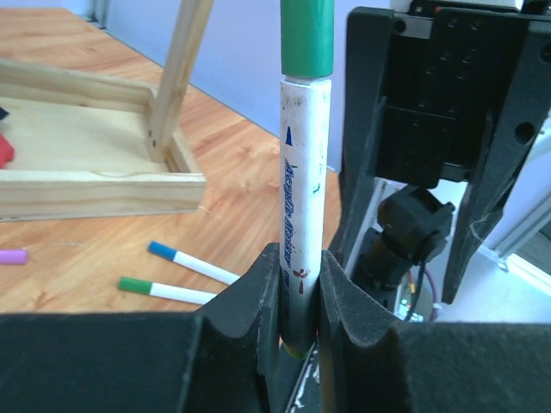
the spot at 166,89 depth value ... 47.2cm
farther of the spot at 520,285 and the spot at 165,366 ... the spot at 520,285
the spot at 133,246 distance from viewpoint ... 41.0cm
deeper of the spot at 40,157 and the spot at 514,68 ... the spot at 40,157
range the spot at 520,285 to the spot at 40,157 ... 81.0cm
the spot at 170,236 camera depth ... 44.2cm
